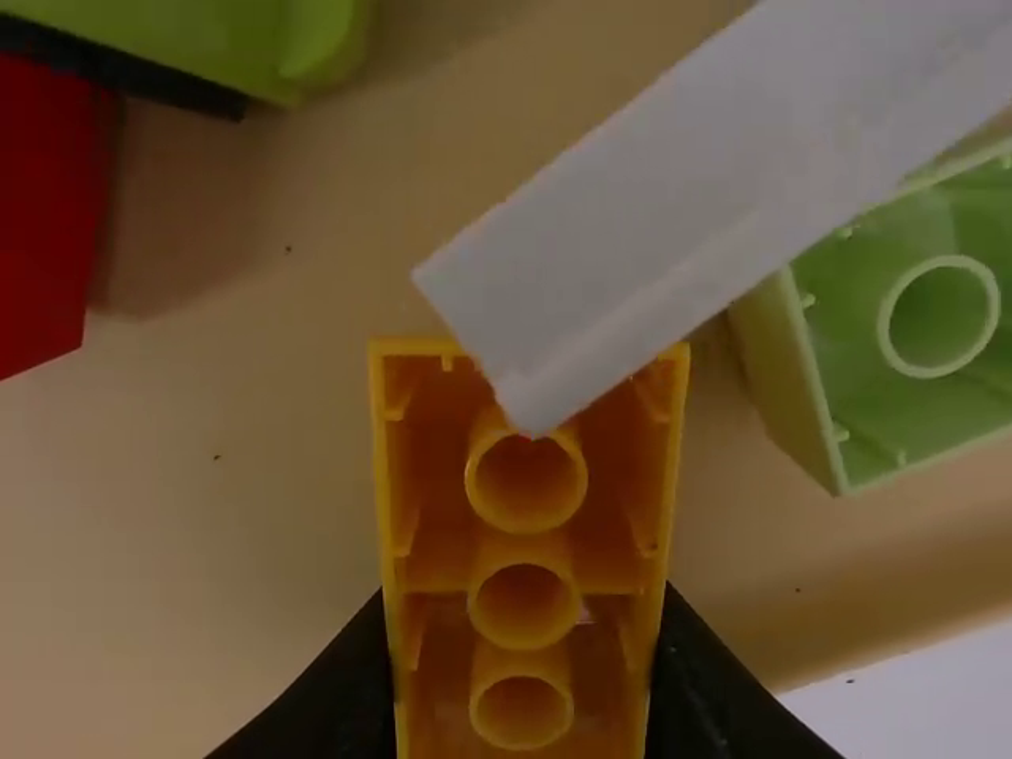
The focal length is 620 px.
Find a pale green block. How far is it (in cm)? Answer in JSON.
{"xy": [887, 318], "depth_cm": 6.5}
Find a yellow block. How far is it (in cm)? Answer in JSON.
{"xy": [609, 521], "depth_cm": 7.8}
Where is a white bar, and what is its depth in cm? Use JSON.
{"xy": [696, 220], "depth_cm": 4.5}
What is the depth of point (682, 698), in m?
0.064
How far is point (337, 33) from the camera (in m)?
0.061
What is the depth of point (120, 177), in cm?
7.9
